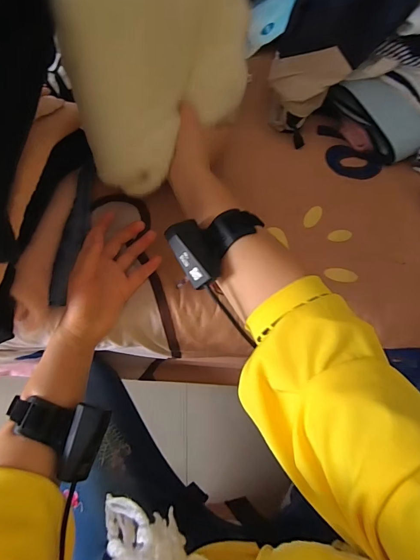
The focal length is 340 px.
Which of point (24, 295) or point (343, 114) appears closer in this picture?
point (24, 295)

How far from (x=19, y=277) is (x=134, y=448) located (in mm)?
331

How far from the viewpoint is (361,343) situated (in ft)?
0.961

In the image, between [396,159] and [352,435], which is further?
[396,159]

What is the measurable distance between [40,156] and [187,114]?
7.42 inches

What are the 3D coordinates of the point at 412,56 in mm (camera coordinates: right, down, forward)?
(284, -319, 481)

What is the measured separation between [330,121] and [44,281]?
50.4 cm

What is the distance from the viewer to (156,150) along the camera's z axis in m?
0.392

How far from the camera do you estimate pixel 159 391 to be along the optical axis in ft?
2.765

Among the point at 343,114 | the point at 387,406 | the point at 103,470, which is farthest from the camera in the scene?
the point at 343,114

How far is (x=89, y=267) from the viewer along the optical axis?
1.248ft

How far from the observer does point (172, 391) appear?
33.40 inches

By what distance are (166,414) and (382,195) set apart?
644 millimetres

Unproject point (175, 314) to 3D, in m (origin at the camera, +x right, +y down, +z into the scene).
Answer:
(-0.046, 0.040, 0.437)

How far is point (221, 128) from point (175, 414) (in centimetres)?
64.9

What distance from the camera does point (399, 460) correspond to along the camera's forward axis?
0.764ft

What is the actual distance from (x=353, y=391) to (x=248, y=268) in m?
0.138

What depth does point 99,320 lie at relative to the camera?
40.4 centimetres

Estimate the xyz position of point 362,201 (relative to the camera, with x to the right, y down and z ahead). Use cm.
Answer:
(21.7, -11.7, 51.0)

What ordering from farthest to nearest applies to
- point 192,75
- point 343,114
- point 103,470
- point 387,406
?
1. point 343,114
2. point 103,470
3. point 192,75
4. point 387,406

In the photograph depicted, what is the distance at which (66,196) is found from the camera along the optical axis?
0.435 m

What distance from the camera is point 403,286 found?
461 mm

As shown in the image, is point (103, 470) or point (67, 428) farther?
point (103, 470)
